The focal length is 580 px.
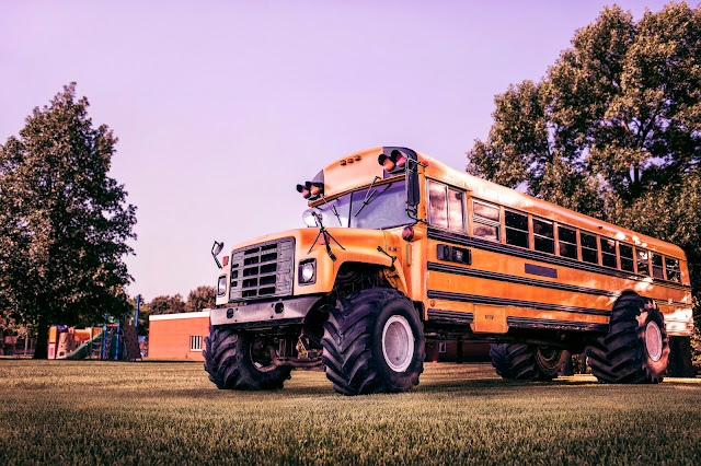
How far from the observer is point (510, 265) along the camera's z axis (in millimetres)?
9062

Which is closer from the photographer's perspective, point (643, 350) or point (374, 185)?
point (374, 185)

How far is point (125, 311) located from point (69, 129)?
1004 cm

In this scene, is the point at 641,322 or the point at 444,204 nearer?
the point at 444,204

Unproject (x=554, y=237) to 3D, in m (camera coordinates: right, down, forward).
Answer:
(3.66, 0.09, 10.37)

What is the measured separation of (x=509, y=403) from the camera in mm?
5961

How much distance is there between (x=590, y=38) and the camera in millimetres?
24078

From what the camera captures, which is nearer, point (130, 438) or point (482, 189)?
point (130, 438)

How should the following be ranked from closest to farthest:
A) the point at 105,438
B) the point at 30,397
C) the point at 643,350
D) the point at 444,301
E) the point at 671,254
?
the point at 105,438 → the point at 30,397 → the point at 444,301 → the point at 643,350 → the point at 671,254

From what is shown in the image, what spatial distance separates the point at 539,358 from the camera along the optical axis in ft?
40.7

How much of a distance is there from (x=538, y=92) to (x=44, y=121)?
2489 cm

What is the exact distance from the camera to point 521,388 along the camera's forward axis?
8.89m

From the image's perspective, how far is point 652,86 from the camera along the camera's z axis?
73.0 ft

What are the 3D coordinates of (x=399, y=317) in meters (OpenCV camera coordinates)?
(0.58, 1.02, 6.94)

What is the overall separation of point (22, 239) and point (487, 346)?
1105 inches

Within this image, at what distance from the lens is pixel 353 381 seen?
6.37 metres

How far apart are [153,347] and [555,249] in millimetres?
54305

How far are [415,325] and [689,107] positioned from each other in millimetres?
19306

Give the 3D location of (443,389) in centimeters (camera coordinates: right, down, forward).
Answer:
(132, 225, 827)

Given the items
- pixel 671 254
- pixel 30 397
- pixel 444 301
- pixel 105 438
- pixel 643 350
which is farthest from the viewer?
pixel 671 254

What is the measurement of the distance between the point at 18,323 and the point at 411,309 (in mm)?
26901

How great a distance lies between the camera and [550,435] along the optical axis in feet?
12.6

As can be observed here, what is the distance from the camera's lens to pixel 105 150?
31.8 meters
